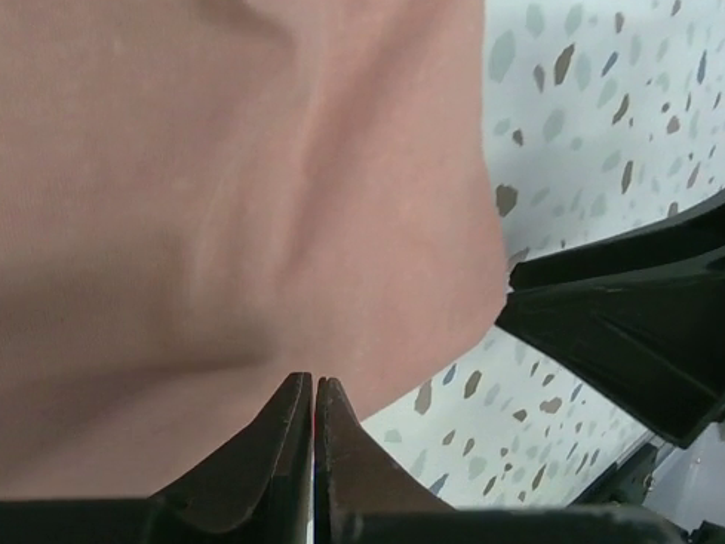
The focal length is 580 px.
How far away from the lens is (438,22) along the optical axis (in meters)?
0.174

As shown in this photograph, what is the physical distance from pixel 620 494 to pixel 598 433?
8.9 centimetres

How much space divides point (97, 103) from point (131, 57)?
0.013m

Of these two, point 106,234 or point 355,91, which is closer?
point 106,234

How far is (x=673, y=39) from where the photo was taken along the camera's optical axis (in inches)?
13.71

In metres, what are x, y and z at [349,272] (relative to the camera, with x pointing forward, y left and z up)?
(0.177, 0.004, 0.000)

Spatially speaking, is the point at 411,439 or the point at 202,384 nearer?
the point at 202,384

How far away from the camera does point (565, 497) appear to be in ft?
1.491

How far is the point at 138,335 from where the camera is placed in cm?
14.0

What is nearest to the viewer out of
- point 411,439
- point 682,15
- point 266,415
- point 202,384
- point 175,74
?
point 266,415

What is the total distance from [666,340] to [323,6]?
0.520ft

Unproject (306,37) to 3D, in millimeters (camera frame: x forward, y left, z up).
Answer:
(150, 15, 60)

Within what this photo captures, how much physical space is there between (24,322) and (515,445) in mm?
310

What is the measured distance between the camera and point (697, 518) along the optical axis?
745 millimetres

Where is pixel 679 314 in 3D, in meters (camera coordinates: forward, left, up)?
(0.200, -0.109, -0.015)

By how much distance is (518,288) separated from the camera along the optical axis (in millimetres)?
256

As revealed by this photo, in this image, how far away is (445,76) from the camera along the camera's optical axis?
0.186 meters

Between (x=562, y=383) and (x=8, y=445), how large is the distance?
336 millimetres

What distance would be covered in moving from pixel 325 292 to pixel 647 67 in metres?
0.267

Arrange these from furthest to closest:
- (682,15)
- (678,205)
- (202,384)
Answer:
(678,205)
(682,15)
(202,384)

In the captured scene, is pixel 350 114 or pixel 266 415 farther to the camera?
pixel 350 114

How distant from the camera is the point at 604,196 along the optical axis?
34.5cm

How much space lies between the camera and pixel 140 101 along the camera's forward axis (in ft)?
0.416
